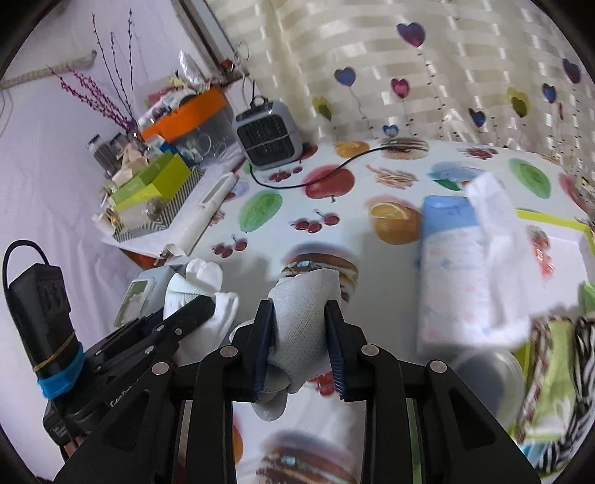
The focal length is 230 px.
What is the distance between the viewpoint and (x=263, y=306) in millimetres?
111

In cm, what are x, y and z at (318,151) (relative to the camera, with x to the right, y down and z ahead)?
(4.6, -20.2, 43.9)

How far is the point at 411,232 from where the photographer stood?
0.243 m

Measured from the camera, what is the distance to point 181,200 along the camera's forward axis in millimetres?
532

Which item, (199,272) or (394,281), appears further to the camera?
(394,281)

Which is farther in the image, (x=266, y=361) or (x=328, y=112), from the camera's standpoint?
(x=328, y=112)

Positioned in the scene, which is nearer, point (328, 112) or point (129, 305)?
point (129, 305)

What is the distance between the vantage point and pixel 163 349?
0.370 feet

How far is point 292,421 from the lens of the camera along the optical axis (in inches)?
6.48

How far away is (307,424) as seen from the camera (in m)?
0.159

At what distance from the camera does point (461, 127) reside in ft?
1.247

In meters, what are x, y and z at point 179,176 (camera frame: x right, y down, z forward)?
(-0.322, -0.202, 0.553)

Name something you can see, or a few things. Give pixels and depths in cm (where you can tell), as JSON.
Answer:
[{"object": "tissue pack", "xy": [452, 268], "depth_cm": 13.4}, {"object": "loose white sheet", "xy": [502, 253]}, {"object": "white sock", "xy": [201, 290], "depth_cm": 16.6}]

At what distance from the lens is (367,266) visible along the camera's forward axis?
0.783 feet

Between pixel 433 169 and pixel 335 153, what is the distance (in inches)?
7.40

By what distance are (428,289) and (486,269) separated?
1.87 inches

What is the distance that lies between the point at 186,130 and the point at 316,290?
62.2 centimetres

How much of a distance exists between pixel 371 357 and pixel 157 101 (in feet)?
2.646
